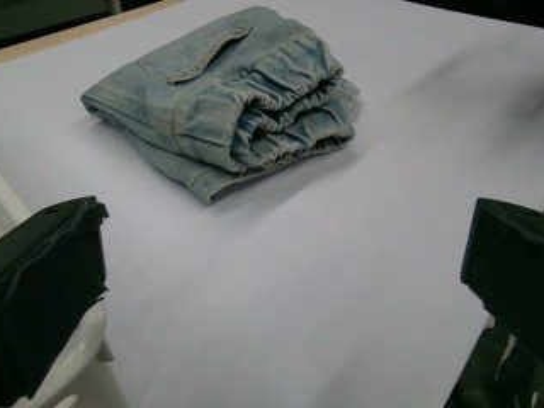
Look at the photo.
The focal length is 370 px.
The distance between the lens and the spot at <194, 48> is 31 cm.
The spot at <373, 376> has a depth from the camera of 17 cm.
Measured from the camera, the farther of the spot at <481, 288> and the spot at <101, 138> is the spot at <101, 138>.
